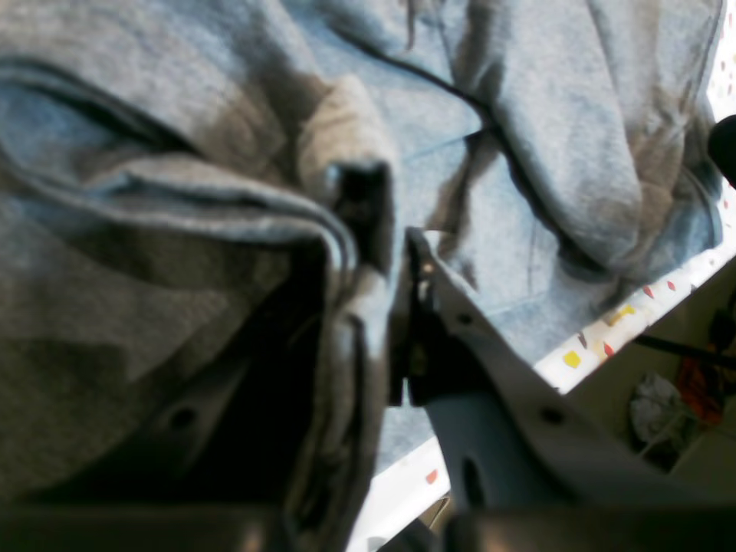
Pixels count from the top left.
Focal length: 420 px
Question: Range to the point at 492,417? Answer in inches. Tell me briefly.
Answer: 2.6 inches from the camera.

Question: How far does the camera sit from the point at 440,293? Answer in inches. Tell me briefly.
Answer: Depth: 3.6 inches.

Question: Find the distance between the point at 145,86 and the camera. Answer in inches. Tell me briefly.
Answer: Looks like 4.0 inches.

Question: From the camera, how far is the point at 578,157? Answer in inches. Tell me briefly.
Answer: Maybe 7.9 inches.

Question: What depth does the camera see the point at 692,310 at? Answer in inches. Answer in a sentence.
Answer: The point at 692,310 sits about 76.6 inches away.

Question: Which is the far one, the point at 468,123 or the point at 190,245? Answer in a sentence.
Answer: That's the point at 468,123.

